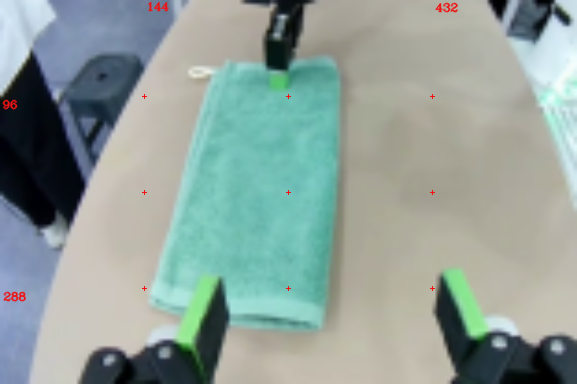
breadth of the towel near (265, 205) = 17.3 cm.
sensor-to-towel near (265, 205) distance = 39.1 cm.
